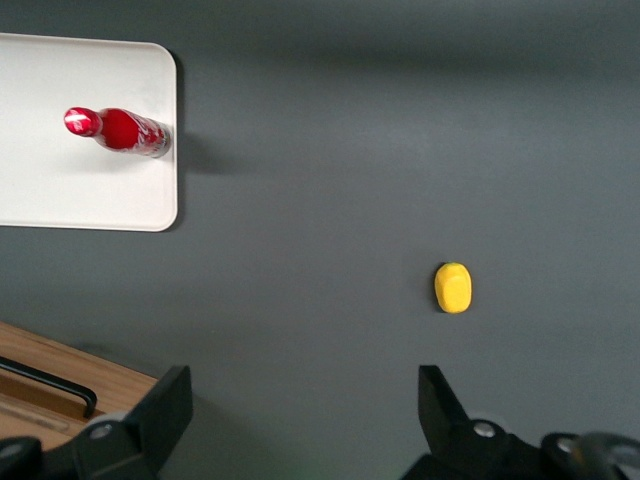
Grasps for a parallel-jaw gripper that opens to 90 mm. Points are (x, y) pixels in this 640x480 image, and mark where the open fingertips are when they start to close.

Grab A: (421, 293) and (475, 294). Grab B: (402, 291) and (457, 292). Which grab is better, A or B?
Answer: A

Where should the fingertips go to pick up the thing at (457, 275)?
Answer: [[438, 310], [460, 258]]

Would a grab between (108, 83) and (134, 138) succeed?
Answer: No

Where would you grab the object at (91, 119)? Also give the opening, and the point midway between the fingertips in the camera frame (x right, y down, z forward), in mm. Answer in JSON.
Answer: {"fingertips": [[99, 151], [108, 104]], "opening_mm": 51, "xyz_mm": [-240, -122, 416]}

